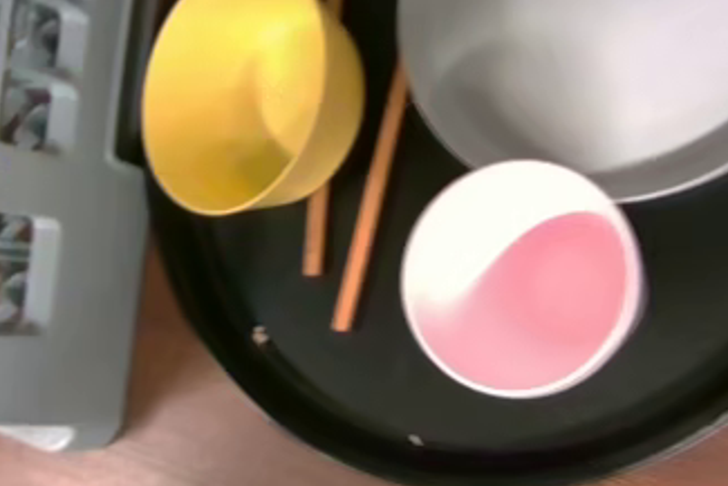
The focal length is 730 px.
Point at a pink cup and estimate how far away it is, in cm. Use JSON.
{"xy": [520, 278], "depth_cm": 26.3}
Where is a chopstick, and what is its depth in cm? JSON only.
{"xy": [377, 182], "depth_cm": 35.0}
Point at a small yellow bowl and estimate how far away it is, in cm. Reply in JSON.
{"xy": [252, 110], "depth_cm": 39.1}
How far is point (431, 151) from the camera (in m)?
0.344
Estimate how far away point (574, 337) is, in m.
0.235
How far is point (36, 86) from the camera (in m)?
0.375
